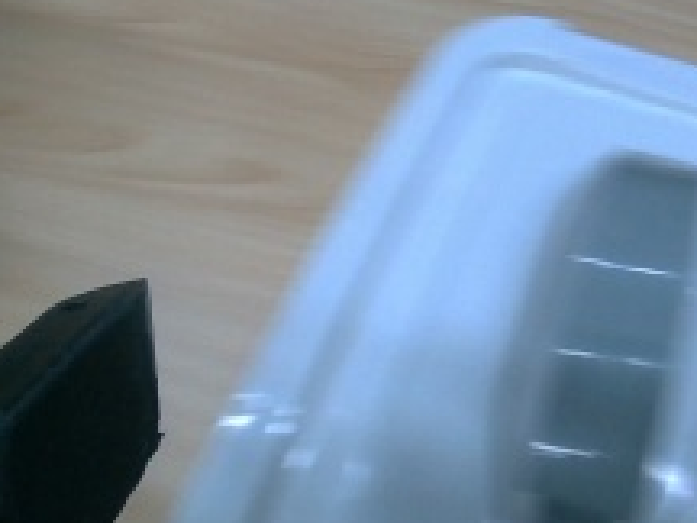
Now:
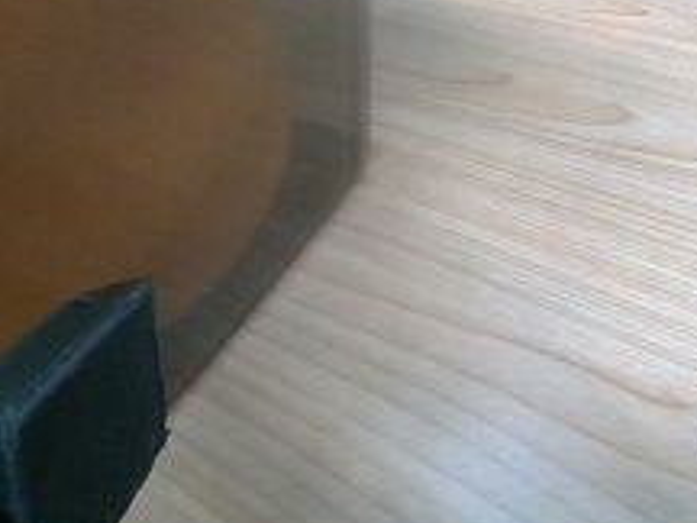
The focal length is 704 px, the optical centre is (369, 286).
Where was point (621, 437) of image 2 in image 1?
hidden
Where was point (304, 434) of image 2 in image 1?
out of view
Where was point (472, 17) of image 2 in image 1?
out of view
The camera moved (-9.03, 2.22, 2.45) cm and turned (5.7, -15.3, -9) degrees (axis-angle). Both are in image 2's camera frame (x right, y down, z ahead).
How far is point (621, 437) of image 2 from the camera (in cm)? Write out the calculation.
Same point in image 1: hidden, so can't triangulate
Depth ≈ 15.0 cm
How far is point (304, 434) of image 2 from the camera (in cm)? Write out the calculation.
Same point in image 1: out of view, so can't triangulate
Depth ≈ 15.7 cm
